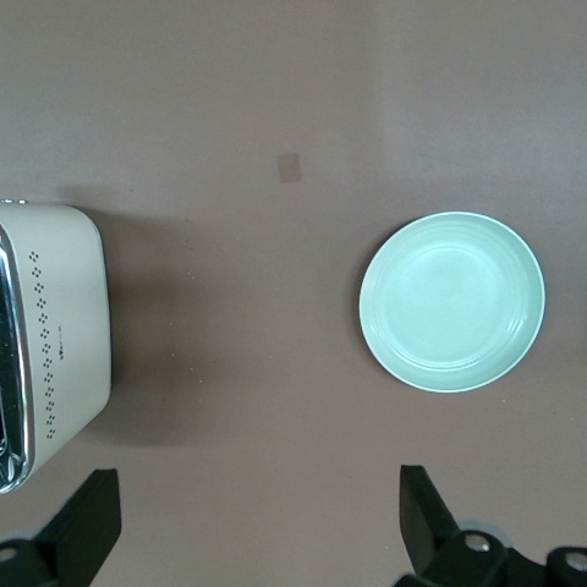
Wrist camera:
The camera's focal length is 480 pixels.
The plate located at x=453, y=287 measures 0.200 meters across.
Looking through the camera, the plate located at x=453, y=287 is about 0.524 meters away.
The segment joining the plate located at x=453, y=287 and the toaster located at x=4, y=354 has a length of 0.437 meters.
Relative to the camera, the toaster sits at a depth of 0.371 meters.
